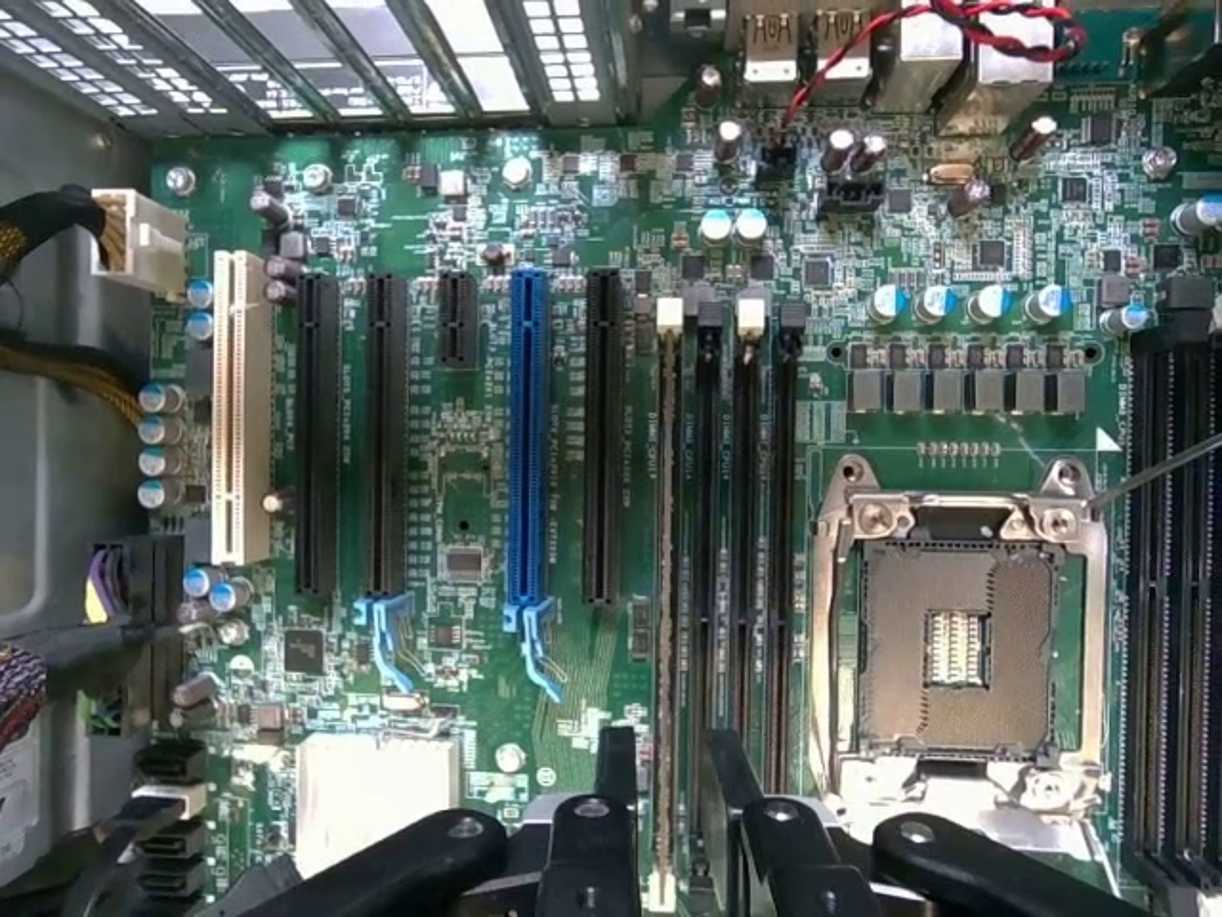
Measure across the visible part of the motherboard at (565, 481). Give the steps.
Physical size ≈ 27.5 cm
Endpoints: (150, 504), (1158, 450)
Size in pixels = √((1158 - 150)² + (504 - 450)²) = 1009 px
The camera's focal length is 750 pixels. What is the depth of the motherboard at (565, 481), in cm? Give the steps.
Distance = focal length · physical size / size in pixels = 750 · 27.5 / 1009 = 20.4 cm
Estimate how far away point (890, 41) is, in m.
0.18
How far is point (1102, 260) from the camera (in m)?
0.20
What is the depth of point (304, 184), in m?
0.22
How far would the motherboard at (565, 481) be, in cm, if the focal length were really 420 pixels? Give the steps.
Distance = focal length · physical size / size in pixels = 420 · 27.5 / 1009 = 11.4 cm
